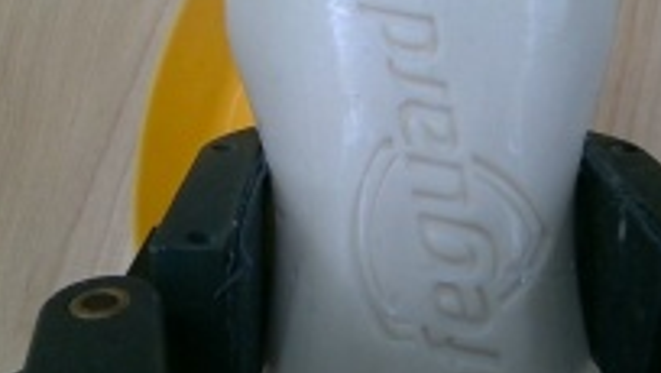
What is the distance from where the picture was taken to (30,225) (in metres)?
0.201

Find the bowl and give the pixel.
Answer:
(196, 111)

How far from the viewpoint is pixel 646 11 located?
0.636 feet

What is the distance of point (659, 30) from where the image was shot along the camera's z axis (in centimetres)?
19.3

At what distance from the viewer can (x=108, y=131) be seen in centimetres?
20.2

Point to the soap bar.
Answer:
(422, 225)

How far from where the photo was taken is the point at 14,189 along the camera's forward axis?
0.664 ft

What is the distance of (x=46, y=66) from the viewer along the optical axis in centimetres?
20.5

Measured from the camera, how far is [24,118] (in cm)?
20.4

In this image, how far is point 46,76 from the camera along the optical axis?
8.04 inches
